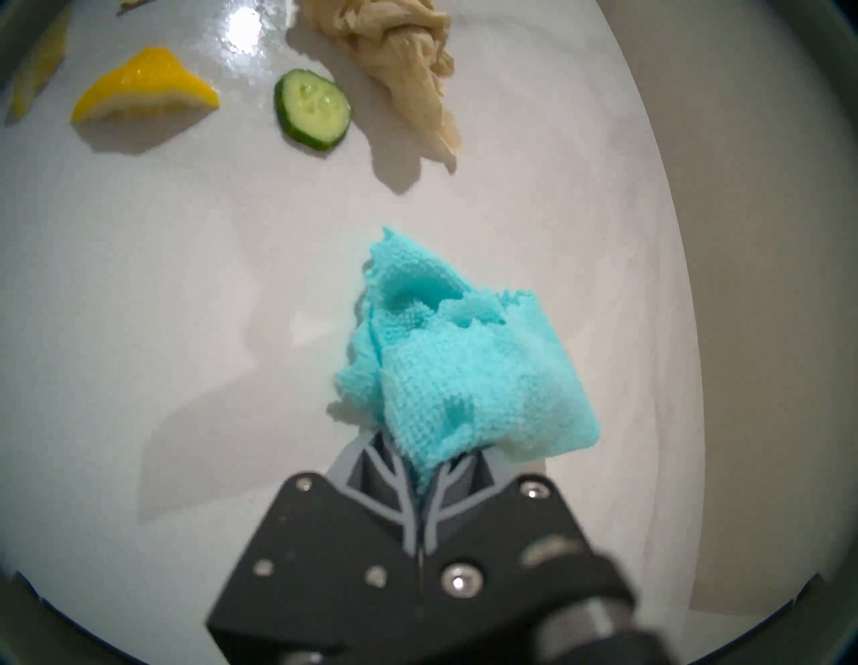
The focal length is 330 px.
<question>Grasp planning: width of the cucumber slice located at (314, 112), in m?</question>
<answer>0.028</answer>
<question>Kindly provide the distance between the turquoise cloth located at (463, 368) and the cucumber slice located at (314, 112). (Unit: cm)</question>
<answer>10.0</answer>
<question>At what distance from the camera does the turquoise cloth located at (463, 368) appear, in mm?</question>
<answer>89</answer>
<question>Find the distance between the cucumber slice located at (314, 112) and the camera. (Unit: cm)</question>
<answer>10.4</answer>
